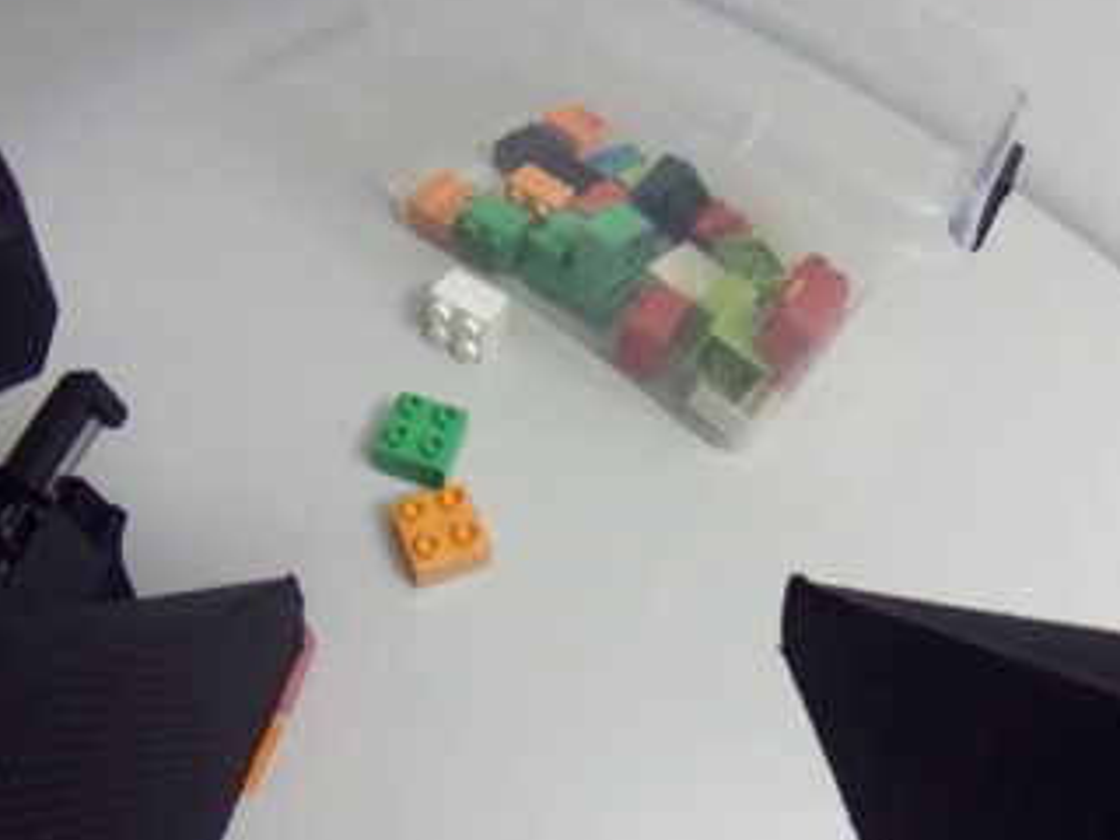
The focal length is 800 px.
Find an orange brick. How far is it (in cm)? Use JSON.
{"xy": [439, 526], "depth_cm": 30.6}
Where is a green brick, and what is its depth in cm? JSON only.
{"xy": [425, 428], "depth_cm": 33.0}
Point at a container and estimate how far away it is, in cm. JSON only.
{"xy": [750, 19], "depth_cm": 37.6}
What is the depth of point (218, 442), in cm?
33.3
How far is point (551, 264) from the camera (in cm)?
36.6
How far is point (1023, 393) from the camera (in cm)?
42.1
